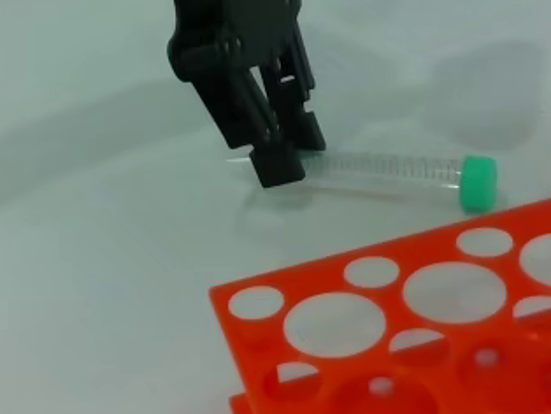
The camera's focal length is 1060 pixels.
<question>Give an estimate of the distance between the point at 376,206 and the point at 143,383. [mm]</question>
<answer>It's about 135 millimetres.</answer>
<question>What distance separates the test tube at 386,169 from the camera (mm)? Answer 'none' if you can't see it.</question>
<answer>About 482 millimetres.</answer>
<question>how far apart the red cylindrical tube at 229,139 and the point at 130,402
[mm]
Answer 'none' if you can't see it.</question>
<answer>none</answer>
